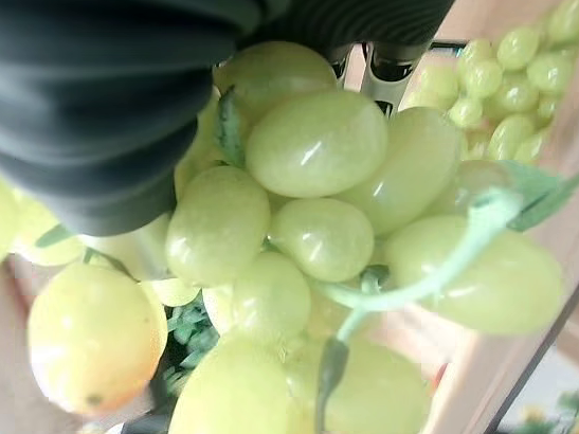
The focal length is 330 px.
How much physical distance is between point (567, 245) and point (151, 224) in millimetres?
172

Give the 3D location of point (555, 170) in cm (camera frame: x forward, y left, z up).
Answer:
(14.3, -10.8, 1.9)

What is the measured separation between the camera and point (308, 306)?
8.7 centimetres

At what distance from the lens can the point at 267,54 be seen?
0.08 m

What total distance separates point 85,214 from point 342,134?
0.05 m

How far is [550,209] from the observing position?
9.8 cm

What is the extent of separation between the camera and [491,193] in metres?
0.08

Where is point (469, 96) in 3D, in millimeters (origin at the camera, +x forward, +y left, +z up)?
(223, -114, 76)

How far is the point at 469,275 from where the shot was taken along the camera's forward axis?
0.08 metres

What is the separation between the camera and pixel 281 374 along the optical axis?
81 millimetres

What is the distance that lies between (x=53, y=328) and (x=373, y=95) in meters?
0.12

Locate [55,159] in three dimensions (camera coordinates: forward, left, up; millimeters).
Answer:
(50, 36, 9)

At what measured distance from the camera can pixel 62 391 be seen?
0.258 ft

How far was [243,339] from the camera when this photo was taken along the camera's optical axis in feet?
0.28

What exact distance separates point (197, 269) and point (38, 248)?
0.05 metres

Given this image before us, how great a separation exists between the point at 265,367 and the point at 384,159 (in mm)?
59

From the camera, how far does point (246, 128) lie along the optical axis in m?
0.08

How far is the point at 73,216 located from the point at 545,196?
0.12 meters
